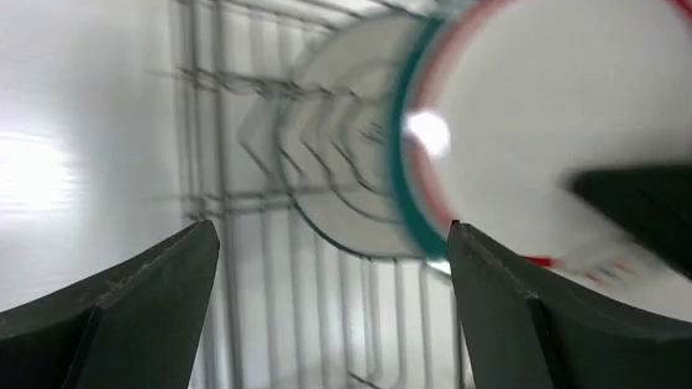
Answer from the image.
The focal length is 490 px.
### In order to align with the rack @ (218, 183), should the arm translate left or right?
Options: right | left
left

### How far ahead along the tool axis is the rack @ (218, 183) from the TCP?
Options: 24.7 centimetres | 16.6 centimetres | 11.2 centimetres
16.6 centimetres

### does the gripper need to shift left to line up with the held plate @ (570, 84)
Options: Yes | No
No

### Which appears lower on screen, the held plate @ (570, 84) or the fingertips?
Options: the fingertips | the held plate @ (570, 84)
the fingertips

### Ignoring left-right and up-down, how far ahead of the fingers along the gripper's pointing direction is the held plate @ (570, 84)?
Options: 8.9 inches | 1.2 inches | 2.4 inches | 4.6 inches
4.6 inches

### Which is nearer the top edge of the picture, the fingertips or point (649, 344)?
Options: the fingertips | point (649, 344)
the fingertips

